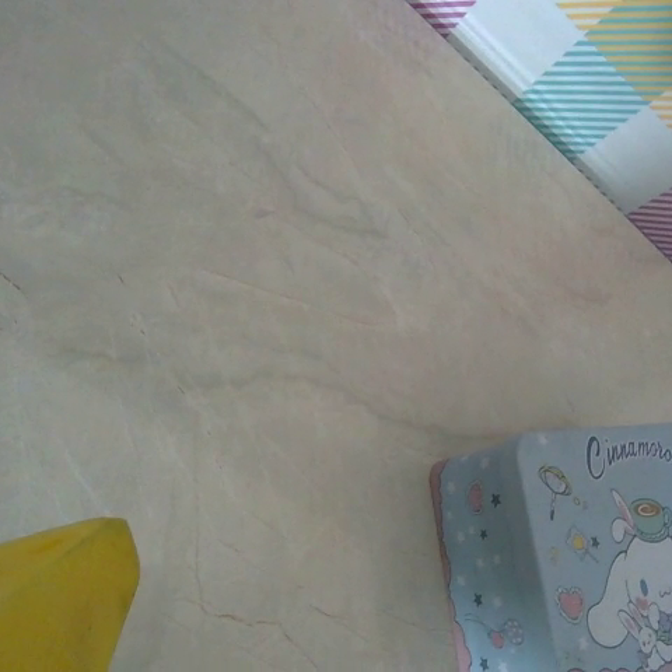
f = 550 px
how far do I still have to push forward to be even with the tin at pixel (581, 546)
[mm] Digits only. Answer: 124
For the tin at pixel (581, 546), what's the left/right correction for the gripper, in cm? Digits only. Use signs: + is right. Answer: +8.4
